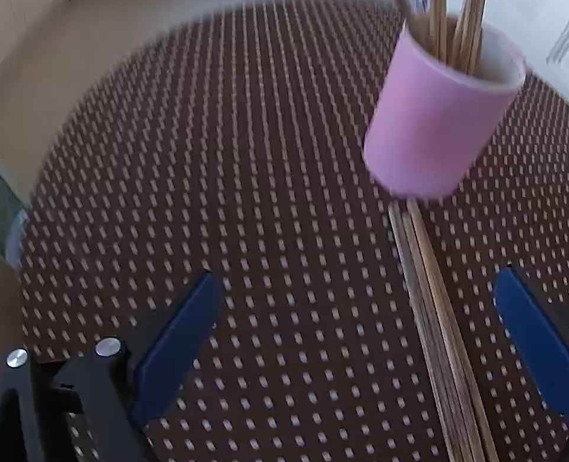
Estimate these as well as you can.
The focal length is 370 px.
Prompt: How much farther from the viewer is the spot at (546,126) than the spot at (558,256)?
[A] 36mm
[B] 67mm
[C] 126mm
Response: [B]

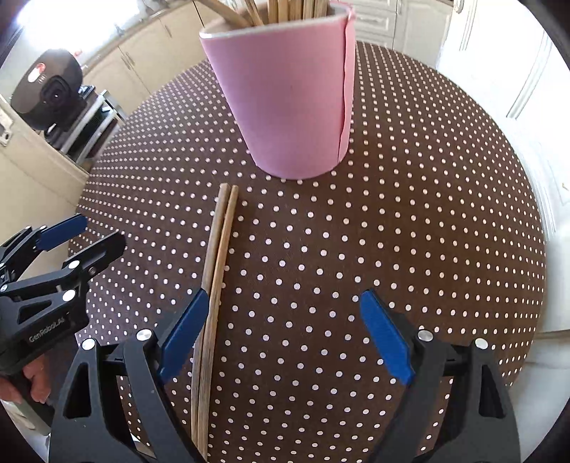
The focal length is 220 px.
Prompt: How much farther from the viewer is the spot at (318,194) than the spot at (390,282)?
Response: 25mm.

